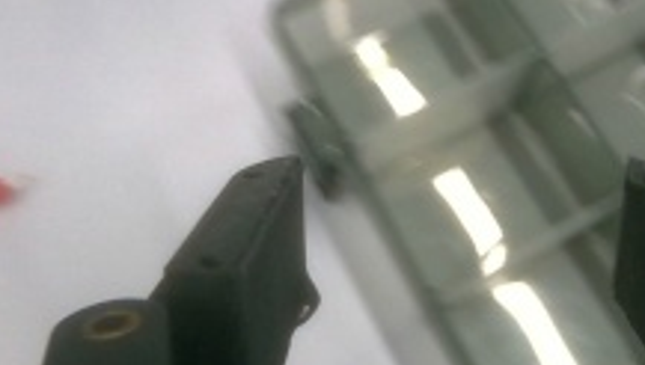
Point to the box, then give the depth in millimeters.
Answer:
(607,191), 184 millimeters

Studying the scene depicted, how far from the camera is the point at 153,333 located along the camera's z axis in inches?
2.62

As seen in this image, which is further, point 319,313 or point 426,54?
point 426,54

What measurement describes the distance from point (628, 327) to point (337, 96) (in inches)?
4.78

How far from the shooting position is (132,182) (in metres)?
0.220

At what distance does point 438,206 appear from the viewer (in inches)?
8.25

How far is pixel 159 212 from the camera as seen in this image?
0.709 ft

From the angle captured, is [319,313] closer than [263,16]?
Yes

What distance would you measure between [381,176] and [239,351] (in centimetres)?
14.5

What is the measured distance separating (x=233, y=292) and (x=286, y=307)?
1.9 cm

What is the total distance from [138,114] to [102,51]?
0.028 metres

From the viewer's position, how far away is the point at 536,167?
211 millimetres

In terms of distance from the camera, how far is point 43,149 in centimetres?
22.5

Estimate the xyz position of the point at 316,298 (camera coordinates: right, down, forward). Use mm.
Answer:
(-1, 36, 204)

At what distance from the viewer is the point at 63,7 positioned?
0.791 ft

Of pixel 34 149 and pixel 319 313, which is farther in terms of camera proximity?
pixel 34 149

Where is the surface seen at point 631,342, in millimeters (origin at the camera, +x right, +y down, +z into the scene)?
(96, 50, 192)

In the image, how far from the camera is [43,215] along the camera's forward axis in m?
0.219
